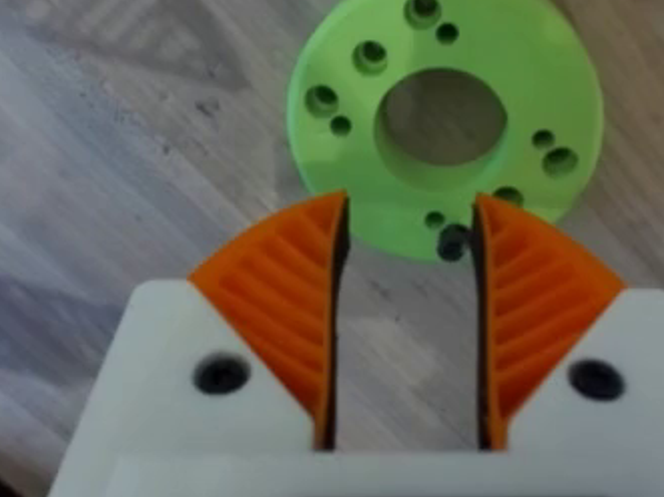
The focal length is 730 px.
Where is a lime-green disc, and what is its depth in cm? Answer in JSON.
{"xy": [448, 15], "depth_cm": 19.7}
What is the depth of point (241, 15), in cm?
21.4
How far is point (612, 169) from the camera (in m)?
0.224
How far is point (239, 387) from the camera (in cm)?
11.4
